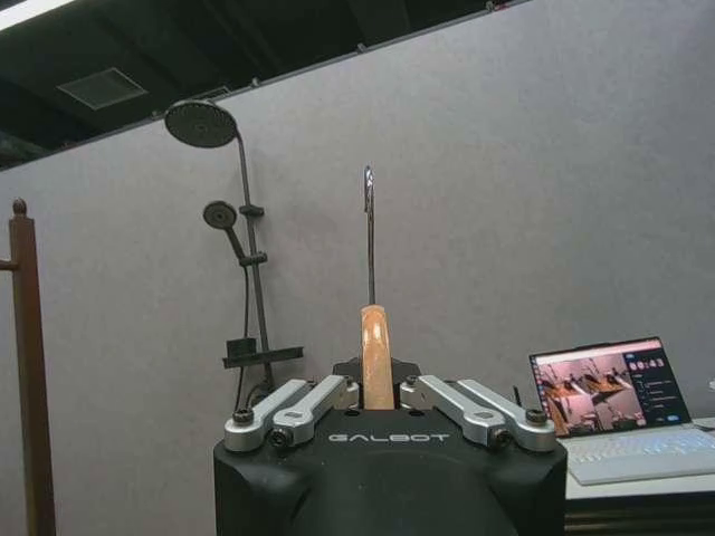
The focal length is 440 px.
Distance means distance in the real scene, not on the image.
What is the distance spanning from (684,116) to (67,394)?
2578 millimetres

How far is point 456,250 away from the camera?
1.522 metres

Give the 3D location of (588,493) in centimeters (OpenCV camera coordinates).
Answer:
(48.7, 45.9, 89.1)

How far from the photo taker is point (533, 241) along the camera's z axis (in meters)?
1.456

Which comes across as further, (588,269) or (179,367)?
(179,367)

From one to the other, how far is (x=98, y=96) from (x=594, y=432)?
16.212 ft

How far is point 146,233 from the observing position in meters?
1.879

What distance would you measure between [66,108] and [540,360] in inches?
198.69

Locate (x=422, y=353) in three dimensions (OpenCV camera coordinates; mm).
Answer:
(246, 288, 1516)

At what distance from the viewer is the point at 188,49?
4.043 metres

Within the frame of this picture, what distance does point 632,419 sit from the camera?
1136mm

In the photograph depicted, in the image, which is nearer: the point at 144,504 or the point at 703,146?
the point at 703,146

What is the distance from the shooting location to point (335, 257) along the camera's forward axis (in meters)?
1.639

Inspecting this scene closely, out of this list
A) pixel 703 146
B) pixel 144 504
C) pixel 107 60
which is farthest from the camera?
pixel 107 60

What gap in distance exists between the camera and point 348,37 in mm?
4514

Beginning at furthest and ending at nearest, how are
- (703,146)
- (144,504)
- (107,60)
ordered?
1. (107,60)
2. (144,504)
3. (703,146)

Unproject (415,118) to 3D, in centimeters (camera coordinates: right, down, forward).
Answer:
(23.3, -56.0, 160.9)

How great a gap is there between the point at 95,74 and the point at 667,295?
4681 mm

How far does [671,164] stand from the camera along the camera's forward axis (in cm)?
136.8

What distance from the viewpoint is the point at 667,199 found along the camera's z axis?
136.1 cm

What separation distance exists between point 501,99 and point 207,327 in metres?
1.401

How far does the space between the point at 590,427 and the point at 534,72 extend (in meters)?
1.167

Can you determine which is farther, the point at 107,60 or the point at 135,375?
the point at 107,60
